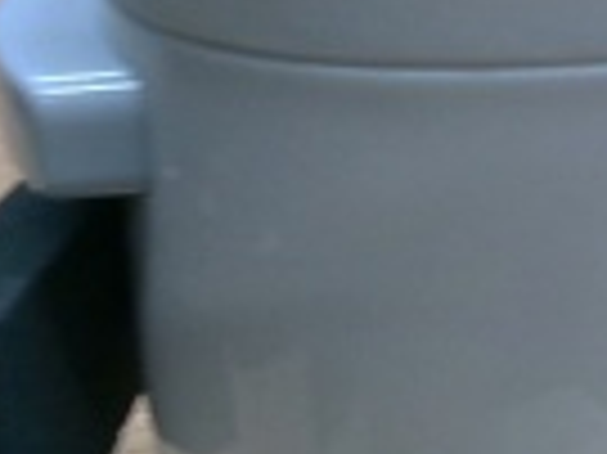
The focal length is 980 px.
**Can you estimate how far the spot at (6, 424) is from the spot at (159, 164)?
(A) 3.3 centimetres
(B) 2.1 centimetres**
B

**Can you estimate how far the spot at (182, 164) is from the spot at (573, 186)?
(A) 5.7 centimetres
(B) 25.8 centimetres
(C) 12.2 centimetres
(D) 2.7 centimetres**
D

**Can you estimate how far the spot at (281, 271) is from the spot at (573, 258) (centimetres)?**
2.0 centimetres.

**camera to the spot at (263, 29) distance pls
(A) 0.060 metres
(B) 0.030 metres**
A

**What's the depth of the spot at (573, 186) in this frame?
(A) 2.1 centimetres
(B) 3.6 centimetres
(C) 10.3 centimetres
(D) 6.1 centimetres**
D

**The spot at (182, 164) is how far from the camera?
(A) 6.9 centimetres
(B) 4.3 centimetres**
A

